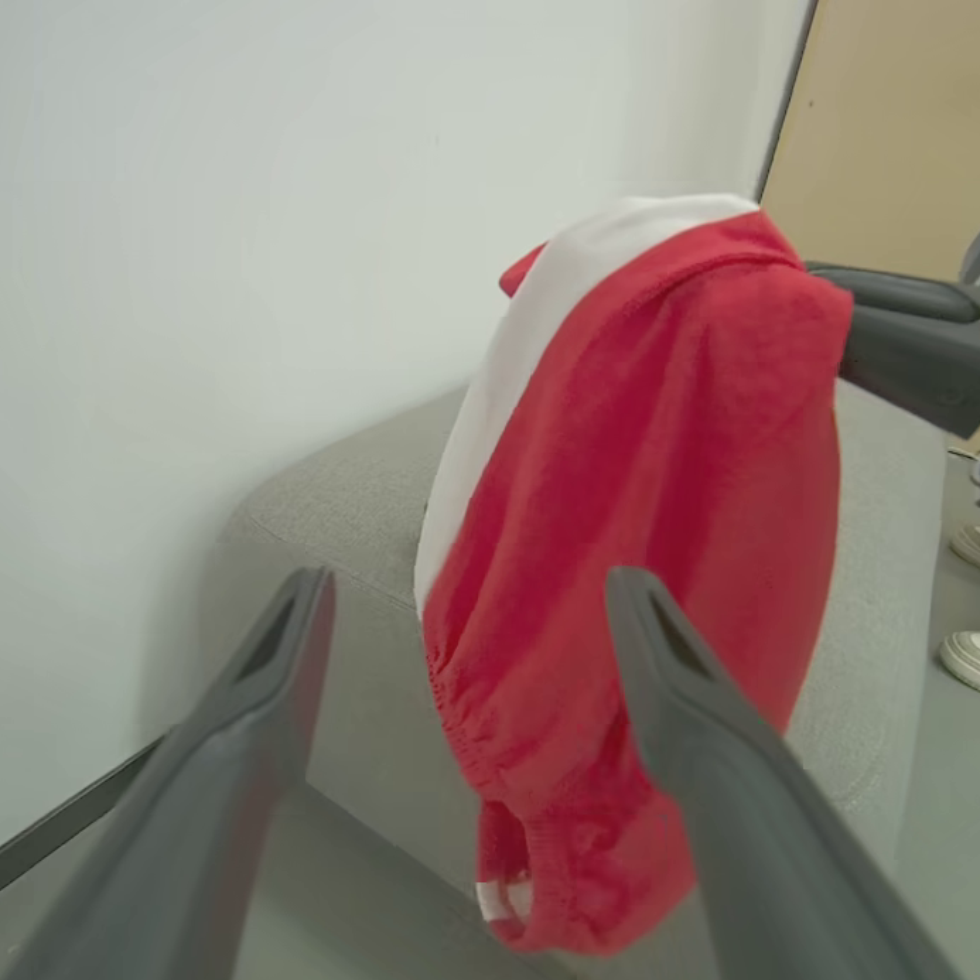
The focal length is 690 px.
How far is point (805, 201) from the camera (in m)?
1.285
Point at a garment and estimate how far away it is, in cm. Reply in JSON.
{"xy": [639, 454], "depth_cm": 18.7}
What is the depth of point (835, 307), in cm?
17.0
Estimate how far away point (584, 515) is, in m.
0.196
